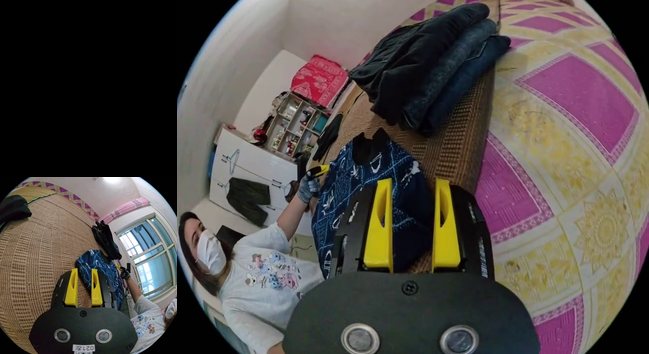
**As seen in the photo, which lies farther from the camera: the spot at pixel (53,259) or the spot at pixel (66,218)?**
the spot at pixel (66,218)

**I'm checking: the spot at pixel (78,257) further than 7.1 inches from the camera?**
yes

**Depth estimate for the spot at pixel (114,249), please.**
22.3 inches

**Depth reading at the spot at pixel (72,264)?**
7.8 inches

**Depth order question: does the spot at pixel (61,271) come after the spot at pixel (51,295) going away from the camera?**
yes

